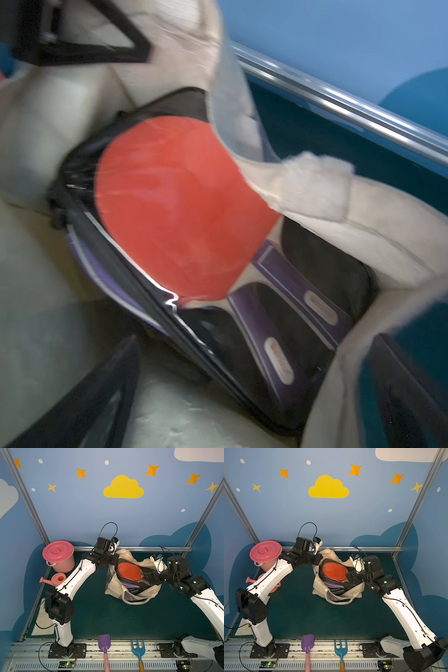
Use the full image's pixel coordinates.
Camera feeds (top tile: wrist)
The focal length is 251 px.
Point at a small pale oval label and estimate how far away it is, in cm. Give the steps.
Location: (321, 308)
Edges: (305, 293), (337, 322)
Size in pixels = √((337 - 305)² + (322 - 293)²) = 43 px
Actual size ≈ 3.5 cm
Distance = focal length · actual size / size in pixels = 251 · 3.5 / 43 = 20.4 cm
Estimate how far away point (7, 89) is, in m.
0.171
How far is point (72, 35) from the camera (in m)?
0.175
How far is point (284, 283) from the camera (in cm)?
21.5
